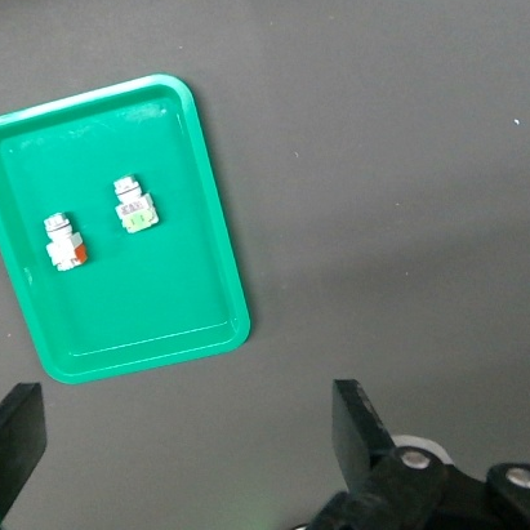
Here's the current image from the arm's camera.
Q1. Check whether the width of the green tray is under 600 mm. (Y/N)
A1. Y

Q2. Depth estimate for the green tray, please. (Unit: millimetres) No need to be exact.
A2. Somewhere near 620 mm.

